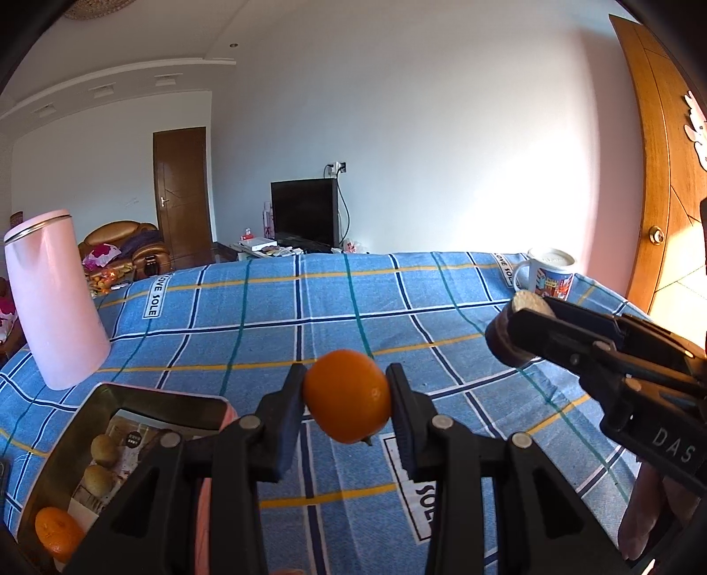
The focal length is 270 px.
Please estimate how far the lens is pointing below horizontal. 23 degrees
